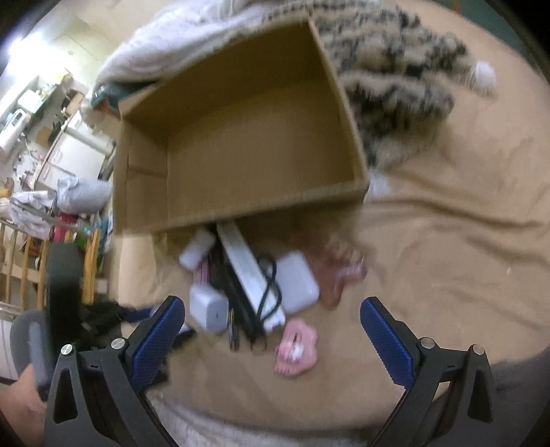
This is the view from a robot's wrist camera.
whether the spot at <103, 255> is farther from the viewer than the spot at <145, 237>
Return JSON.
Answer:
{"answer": true}
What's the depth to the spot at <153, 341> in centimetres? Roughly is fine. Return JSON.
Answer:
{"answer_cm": 7}
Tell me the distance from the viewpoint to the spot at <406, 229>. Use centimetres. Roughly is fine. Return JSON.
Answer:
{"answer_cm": 18}
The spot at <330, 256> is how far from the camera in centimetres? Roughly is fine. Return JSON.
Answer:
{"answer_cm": 20}
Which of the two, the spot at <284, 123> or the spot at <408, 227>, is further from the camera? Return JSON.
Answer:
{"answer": "spot at <284, 123>"}
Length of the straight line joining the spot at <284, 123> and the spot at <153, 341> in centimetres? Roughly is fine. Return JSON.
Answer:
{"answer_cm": 26}
